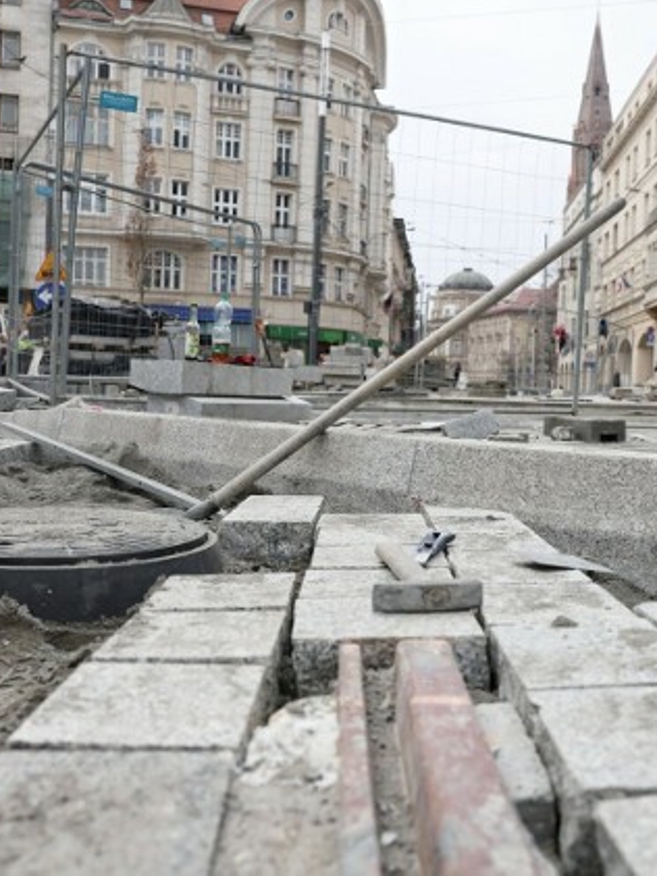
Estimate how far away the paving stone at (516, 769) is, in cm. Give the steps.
Edge pixels: (490, 702), (554, 855)
Physical span ≈ 27.9 cm
Apparent span = √((554 − 490)² + (855 − 702)²) = 166 px
Focal length ≈ 960 px
Distance = focal length × physical span ÷ apparent span = 960 × 27.9 ÷ 166 = 161.3 cm
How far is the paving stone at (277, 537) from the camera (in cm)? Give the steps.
Edge pixels: (217, 531), (317, 531)
Physical span ≈ 37.0 cm
Apparent span = 317 − 217 = 100 px
Distance = focal length × physical span ÷ apparent span = 960 × 37.0 ÷ 100 = 355.2 cm
